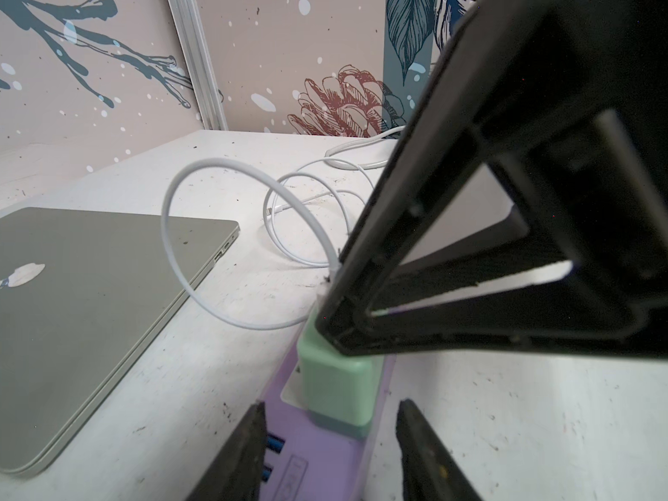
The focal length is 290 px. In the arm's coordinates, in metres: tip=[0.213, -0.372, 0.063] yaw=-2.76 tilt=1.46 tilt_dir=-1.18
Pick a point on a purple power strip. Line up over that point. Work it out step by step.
Purple power strip: at (316, 481)
Spot straight below the gripper: (333, 450)
Offset right in the picture ≈ -0.007 m
Offset up in the picture ≈ -0.009 m
Picture right, in the arm's axes = (cos(yaw), sin(yaw)) = (cos(-2.76), sin(-2.76)) = (-0.928, -0.372)
Picture up, in the arm's axes = (-sin(yaw), cos(yaw)) = (0.372, -0.928)
Move = offset right * picture right + offset up * picture up = -0.007 * (-0.928, -0.372) + (-0.009) * (0.372, -0.928) = (0.003, 0.011) m
New position = tip + move = (0.213, -0.372) + (0.003, 0.011) = (0.216, -0.361) m
Length of the move = sqrt(0.003^2 + 0.011^2) = 0.011 m
Lined up to begin with (within 0.02 m)? 0.011 < 0.02, so yes
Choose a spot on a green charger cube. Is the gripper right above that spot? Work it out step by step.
Green charger cube: at (342, 381)
Spot straight below the gripper: (333, 450)
Offset right in the picture ≈ 0.006 m
Offset up in the picture ≈ 0.003 m
Picture right, in the arm's axes = (cos(yaw), sin(yaw)) = (cos(-2.76), sin(-2.76)) = (-0.928, -0.372)
Picture up, in the arm's axes = (-sin(yaw), cos(yaw)) = (0.372, -0.928)
Move = offset right * picture right + offset up * picture up = 0.006 * (-0.928, -0.372) + 0.003 * (0.372, -0.928) = (-0.004, -0.005) m
New position = tip + move = (0.213, -0.372) + (-0.004, -0.005) = (0.209, -0.377) m
Length of the move = sqrt((-0.004)^2 + (-0.005)^2) = 0.006 m
Lined up (within 0.02 m)? 0.006 < 0.02, so yes
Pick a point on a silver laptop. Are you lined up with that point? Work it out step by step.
Silver laptop: at (29, 350)
Spot straight below the gripper: (333, 450)
Offset right in the picture ≈ -0.191 m
Offset up in the picture ≈ 0.066 m
Picture right, in the arm's axes = (cos(yaw), sin(yaw)) = (cos(-2.76), sin(-2.76)) = (-0.928, -0.372)
Picture up, in the arm's axes = (-sin(yaw), cos(yaw)) = (0.372, -0.928)
Move = offset right * picture right + offset up * picture up = -0.191 * (-0.928, -0.372) + 0.066 * (0.372, -0.928) = (0.202, 0.010) m
New position = tip + move = (0.213, -0.372) + (0.202, 0.010) = (0.415, -0.362) m
Length of the move = sqrt(0.202^2 + 0.010^2) = 0.202 m
Lined up (within 0.02 m)? 0.202 >= 0.02, so no
